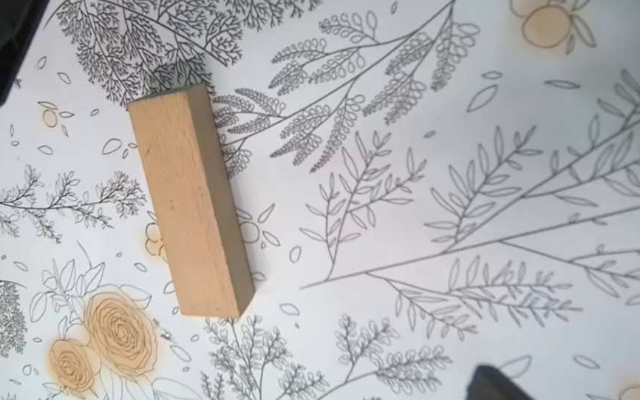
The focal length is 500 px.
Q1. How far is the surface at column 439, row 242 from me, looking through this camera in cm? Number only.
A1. 16.2

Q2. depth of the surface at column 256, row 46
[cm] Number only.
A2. 15.3

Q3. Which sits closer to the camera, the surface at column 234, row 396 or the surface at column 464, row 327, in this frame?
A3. surface at column 464, row 327

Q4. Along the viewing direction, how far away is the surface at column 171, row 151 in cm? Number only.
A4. 15.9

